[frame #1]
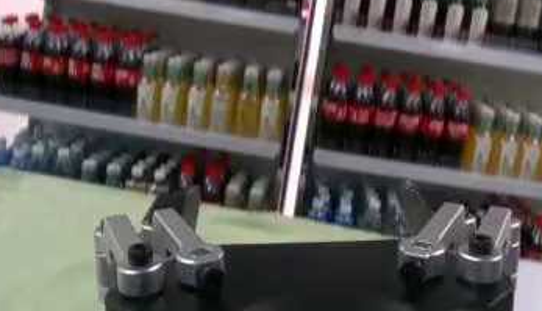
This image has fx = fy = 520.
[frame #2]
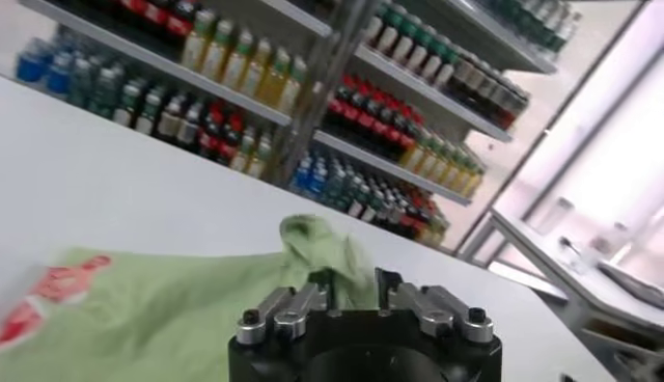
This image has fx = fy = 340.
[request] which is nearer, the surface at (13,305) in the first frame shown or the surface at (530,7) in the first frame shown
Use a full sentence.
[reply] Of the surface at (13,305) in the first frame shown and the surface at (530,7) in the first frame shown, the one in front from the camera's view is the surface at (13,305) in the first frame shown.
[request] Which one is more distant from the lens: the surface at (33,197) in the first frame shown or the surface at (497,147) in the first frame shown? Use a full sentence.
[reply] Of the surface at (33,197) in the first frame shown and the surface at (497,147) in the first frame shown, the one farther from the camera is the surface at (497,147) in the first frame shown.
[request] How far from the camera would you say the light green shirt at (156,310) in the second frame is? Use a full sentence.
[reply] Measured from the camera, the light green shirt at (156,310) in the second frame is 260 mm away.
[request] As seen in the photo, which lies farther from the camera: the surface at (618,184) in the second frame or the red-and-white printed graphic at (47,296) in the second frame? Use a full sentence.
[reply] Comparing the surface at (618,184) in the second frame with the red-and-white printed graphic at (47,296) in the second frame, the object at greater depth is the surface at (618,184) in the second frame.
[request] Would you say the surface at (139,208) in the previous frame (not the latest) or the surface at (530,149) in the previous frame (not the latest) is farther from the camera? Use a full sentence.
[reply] Comparing the surface at (139,208) in the previous frame (not the latest) with the surface at (530,149) in the previous frame (not the latest), the object at greater depth is the surface at (530,149) in the previous frame (not the latest).
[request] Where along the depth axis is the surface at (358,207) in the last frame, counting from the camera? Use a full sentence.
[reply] The depth at the surface at (358,207) in the last frame is 1557 mm.
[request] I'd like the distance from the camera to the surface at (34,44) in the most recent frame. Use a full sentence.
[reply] The z-distance from the camera to the surface at (34,44) in the most recent frame is 1112 mm.
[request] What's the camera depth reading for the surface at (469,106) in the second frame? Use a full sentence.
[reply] The surface at (469,106) in the second frame is at a depth of 1522 mm.
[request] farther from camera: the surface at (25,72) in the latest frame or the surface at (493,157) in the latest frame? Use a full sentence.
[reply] Of the surface at (25,72) in the latest frame and the surface at (493,157) in the latest frame, the one sitting further away is the surface at (493,157) in the latest frame.
